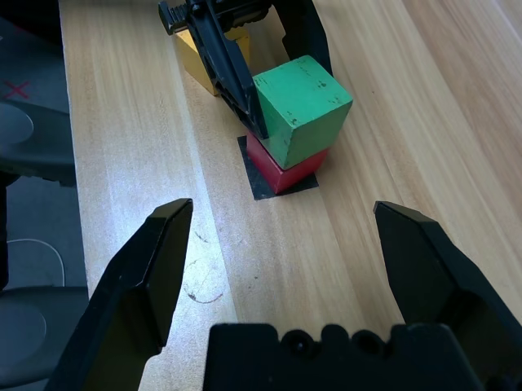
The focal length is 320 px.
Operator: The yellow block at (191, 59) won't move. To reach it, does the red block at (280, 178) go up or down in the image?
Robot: up
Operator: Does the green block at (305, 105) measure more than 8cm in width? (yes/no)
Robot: no
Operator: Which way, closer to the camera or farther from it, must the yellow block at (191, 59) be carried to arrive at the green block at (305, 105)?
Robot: closer
